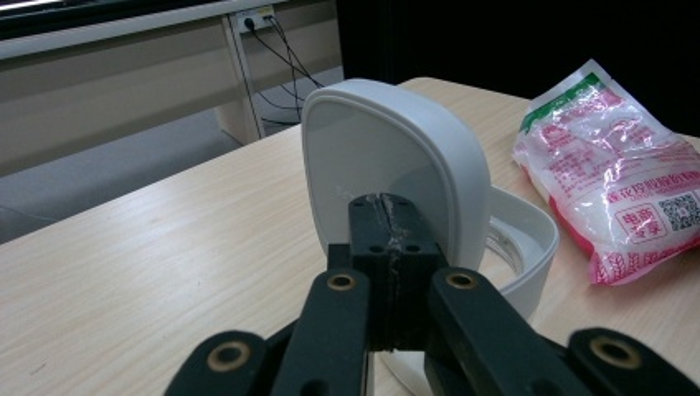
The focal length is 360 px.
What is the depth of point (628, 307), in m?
0.237
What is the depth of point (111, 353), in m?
0.250
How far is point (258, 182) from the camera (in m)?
0.418
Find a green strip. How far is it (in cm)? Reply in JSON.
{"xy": [591, 81], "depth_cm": 35.0}
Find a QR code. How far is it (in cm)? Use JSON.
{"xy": [681, 210], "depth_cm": 24.0}
